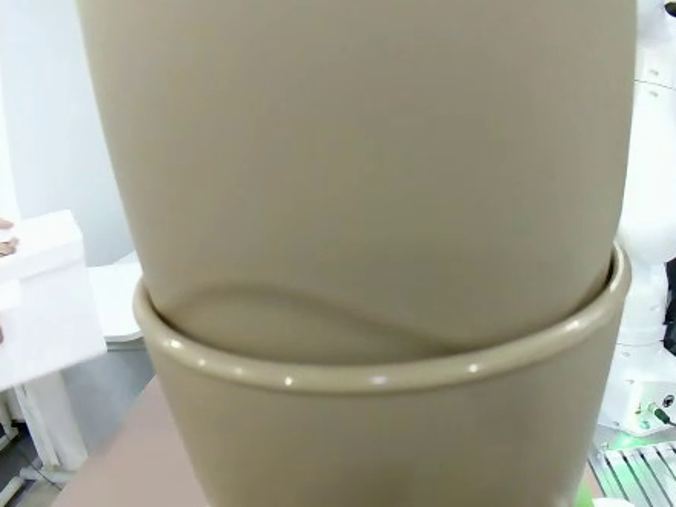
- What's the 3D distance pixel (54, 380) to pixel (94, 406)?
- 25.0 cm
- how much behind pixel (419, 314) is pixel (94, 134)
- 223.2 cm
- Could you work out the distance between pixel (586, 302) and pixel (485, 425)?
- 2.2 cm
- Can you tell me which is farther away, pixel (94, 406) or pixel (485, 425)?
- pixel (94, 406)
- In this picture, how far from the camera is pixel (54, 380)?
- 189.8 cm
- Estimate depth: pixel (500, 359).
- 6.4 cm
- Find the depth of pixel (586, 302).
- 7.1 cm
